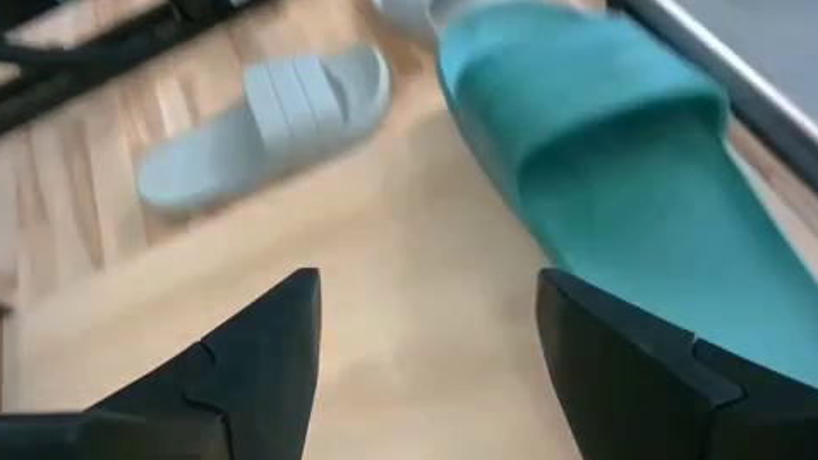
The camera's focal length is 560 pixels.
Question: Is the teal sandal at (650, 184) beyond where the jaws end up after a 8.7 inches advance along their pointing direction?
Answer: No

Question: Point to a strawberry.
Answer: Strawberry not visible

